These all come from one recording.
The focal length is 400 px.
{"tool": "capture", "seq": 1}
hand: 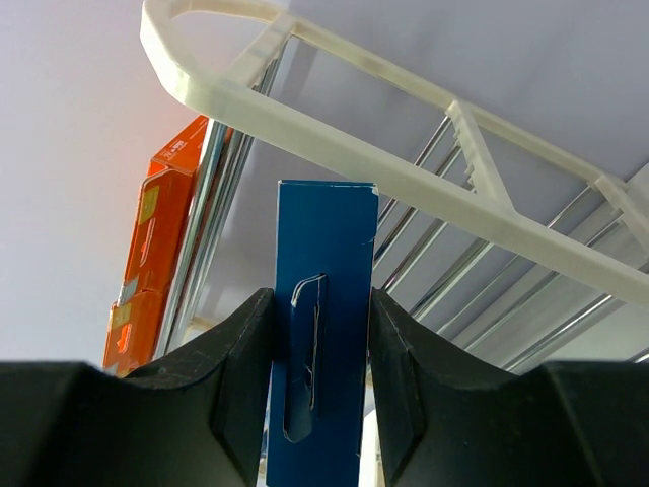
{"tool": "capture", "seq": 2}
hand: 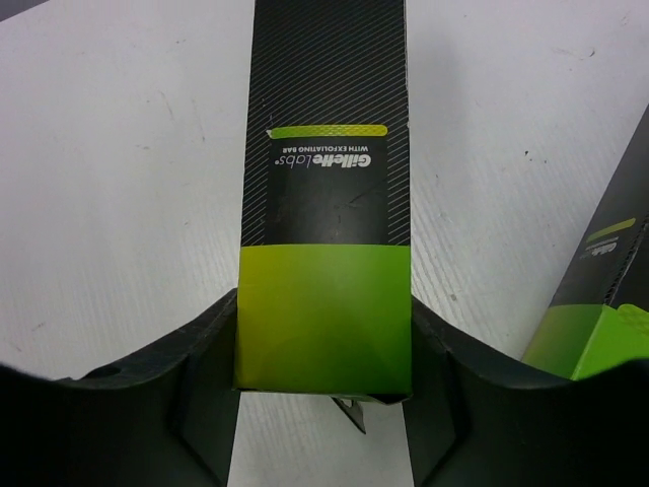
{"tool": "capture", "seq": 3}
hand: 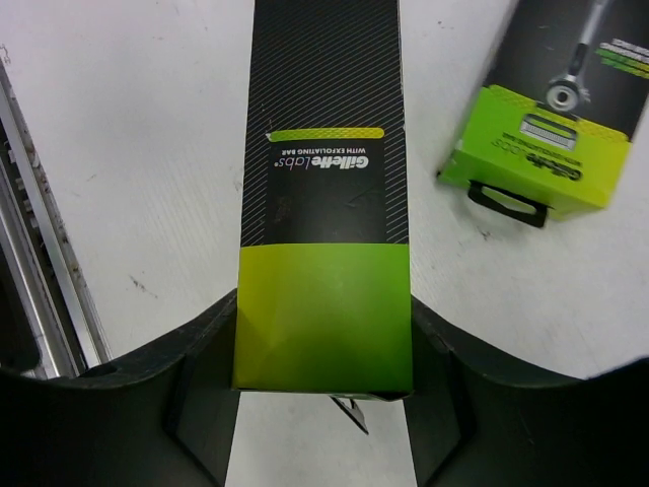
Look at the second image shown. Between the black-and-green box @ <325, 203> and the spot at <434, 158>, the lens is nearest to the black-and-green box @ <325, 203>.
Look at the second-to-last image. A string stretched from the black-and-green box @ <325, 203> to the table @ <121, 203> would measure 17.5 centimeters.
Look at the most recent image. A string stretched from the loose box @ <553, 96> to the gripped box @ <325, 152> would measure 19.5 centimeters.
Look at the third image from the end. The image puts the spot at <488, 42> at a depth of 32.9 centimeters.
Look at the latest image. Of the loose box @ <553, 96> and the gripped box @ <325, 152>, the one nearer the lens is the gripped box.
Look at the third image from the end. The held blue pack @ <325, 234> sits 12.9 centimeters from the camera.
